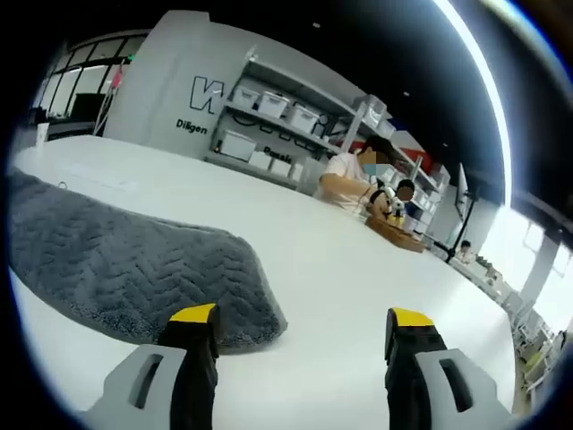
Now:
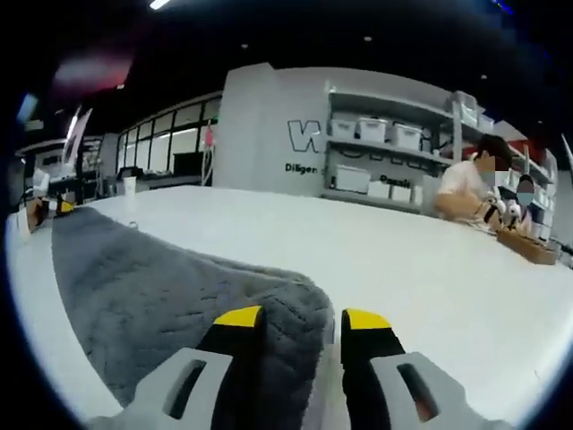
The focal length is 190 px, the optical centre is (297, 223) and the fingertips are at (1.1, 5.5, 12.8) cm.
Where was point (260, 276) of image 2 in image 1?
[199, 232]
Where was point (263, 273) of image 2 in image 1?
[200, 229]
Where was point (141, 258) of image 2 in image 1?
[100, 222]
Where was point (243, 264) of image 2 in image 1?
[183, 224]
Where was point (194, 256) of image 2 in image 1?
[143, 218]
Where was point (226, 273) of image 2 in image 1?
[177, 231]
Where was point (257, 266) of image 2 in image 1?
[194, 225]
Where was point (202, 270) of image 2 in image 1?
[158, 230]
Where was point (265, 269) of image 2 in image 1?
[200, 226]
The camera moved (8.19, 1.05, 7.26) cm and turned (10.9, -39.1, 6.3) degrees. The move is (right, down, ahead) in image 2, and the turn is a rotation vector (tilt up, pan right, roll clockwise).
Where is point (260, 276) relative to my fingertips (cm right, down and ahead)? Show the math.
In image 1: (199, 232)
Lens distortion: too large to triangulate
Depth ≈ 16.4 cm
Right of the camera ≈ -3.4 cm
Down from the camera ≈ 4.8 cm
Offset = (right, down, depth) − fingertips = (-3.4, 4.8, 16.4) − (1.1, 5.5, 12.8) = (-4.5, -0.7, 3.6) cm
Is that point where the fingertips would close? no
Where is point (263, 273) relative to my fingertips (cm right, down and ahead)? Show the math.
In image 1: (200, 229)
Lens distortion: too large to triangulate
Depth ≈ 17.6 cm
Right of the camera ≈ -3.3 cm
Down from the camera ≈ 4.8 cm
Offset = (right, down, depth) − fingertips = (-3.3, 4.8, 17.6) − (1.1, 5.5, 12.8) = (-4.4, -0.7, 4.8) cm
Is that point where the fingertips would close? no
